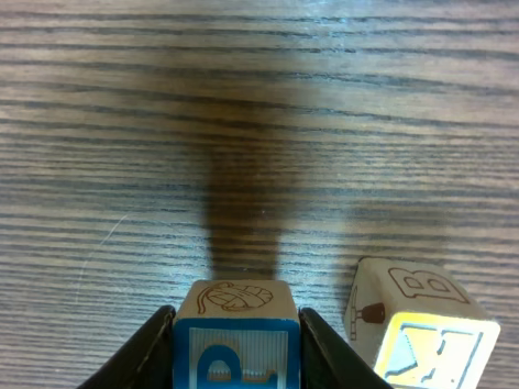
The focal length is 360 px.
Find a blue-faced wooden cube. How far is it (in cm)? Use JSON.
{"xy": [235, 325], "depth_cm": 8.0}
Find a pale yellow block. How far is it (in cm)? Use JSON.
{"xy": [421, 330], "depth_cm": 9.5}
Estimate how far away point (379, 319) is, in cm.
10.0
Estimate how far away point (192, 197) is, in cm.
11.7
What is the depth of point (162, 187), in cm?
11.7
